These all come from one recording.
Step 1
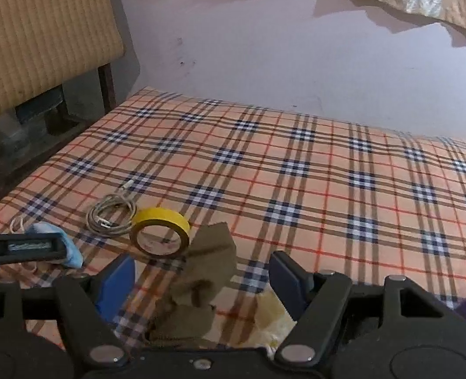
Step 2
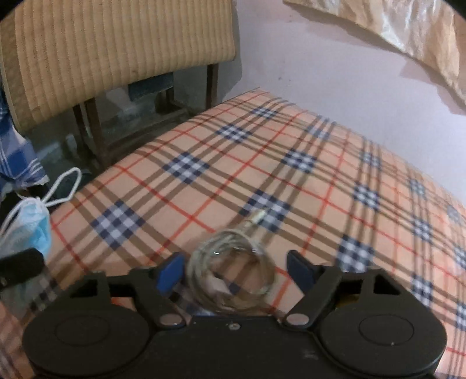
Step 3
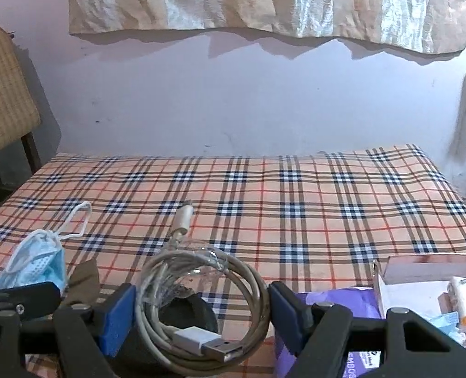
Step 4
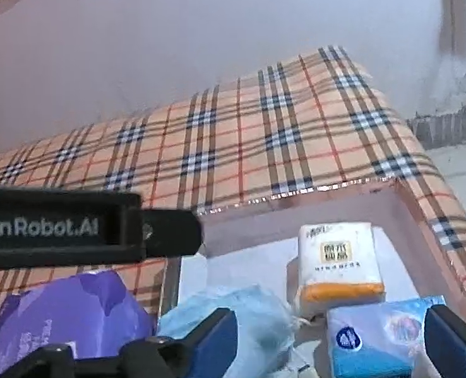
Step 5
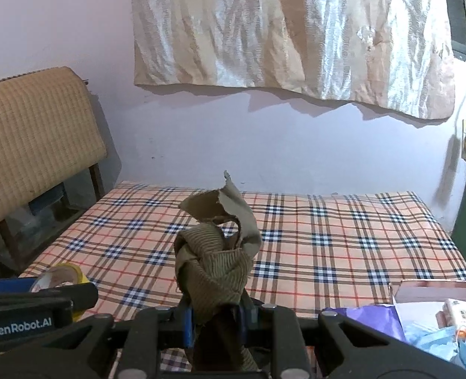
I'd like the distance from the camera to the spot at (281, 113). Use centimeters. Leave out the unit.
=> 103.2
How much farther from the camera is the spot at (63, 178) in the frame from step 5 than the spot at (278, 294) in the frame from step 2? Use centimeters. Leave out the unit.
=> 74.4
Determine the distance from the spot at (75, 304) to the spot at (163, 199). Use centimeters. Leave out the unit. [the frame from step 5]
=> 55.5
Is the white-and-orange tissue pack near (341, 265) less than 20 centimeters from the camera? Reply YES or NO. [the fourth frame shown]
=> NO
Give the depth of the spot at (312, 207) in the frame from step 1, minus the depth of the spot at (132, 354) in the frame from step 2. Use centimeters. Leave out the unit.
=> 35.3
